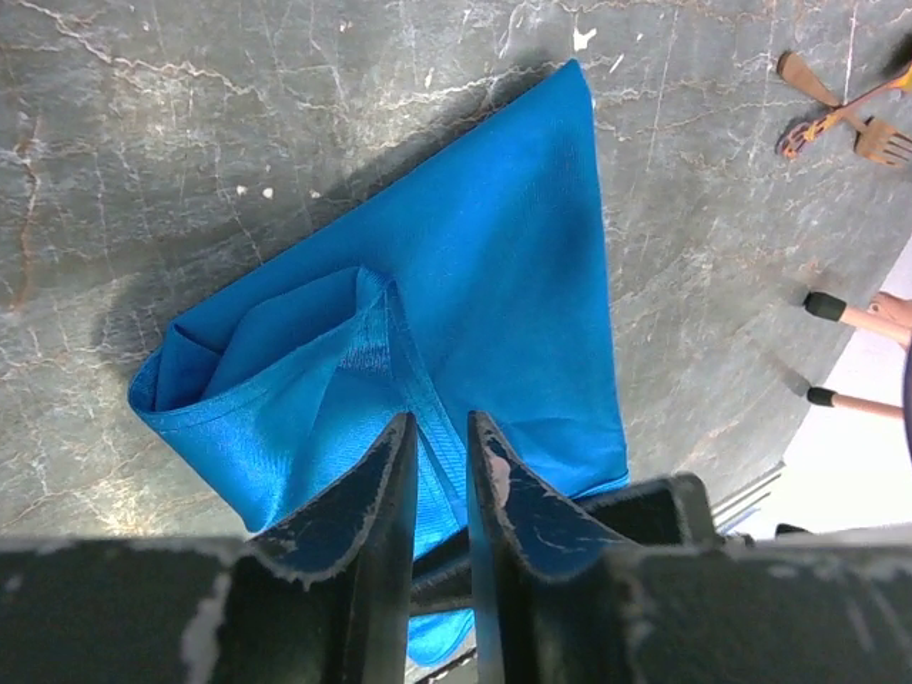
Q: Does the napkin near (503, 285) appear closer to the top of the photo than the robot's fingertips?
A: Yes
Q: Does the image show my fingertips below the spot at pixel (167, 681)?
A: No
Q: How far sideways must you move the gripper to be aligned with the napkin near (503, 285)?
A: 2.3 cm to the right
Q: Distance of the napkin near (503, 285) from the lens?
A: Roughly 22.7 cm
